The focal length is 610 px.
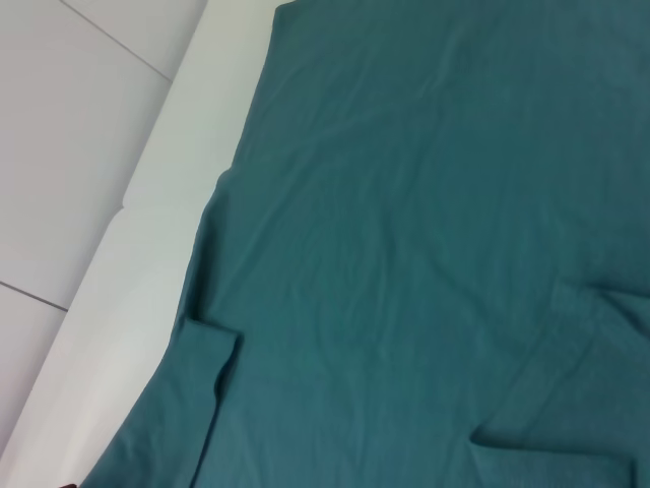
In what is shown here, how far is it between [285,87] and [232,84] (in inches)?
5.38

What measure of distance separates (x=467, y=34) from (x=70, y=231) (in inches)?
24.20

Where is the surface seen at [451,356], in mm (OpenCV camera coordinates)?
(71, 64, 362)

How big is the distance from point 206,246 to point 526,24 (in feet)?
1.18

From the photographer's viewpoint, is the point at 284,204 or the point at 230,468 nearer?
the point at 230,468

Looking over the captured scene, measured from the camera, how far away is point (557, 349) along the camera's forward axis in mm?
318

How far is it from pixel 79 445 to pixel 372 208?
409 millimetres

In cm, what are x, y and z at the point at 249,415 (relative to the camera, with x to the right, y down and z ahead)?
(-6.1, 12.6, 46.4)

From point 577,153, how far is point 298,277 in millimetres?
234

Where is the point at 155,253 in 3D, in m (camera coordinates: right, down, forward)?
(-0.204, 0.008, 0.718)

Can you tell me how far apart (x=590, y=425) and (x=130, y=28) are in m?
0.86

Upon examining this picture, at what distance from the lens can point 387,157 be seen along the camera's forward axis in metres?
0.49

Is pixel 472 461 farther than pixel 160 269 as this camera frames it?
No

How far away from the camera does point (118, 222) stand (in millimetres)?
851

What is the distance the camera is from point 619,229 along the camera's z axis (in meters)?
0.32

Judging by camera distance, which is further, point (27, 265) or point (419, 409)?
point (27, 265)

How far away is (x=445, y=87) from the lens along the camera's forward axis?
477 mm

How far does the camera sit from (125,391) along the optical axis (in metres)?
0.62

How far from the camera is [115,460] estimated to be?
548 millimetres

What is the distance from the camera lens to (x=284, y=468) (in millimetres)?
414

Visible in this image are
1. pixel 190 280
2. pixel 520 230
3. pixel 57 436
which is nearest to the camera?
pixel 520 230

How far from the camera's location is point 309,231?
51.8 cm

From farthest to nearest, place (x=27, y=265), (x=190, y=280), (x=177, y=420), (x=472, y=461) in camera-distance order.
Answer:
(x=27, y=265) → (x=190, y=280) → (x=177, y=420) → (x=472, y=461)
